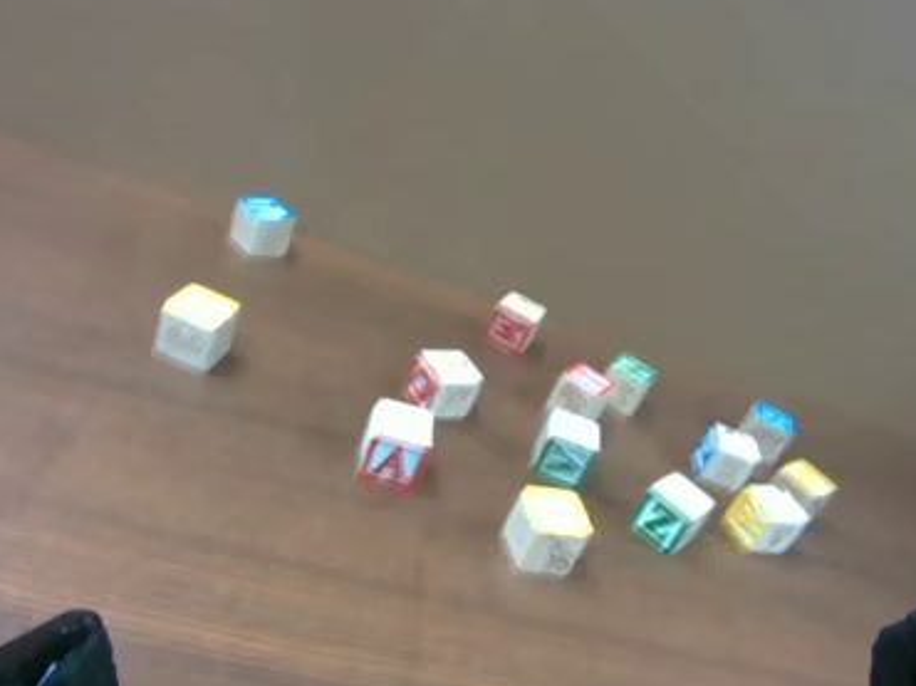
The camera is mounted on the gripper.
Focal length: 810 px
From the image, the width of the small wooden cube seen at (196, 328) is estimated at 3.6 centimetres.
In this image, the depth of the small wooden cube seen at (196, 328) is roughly 40.4 centimetres.
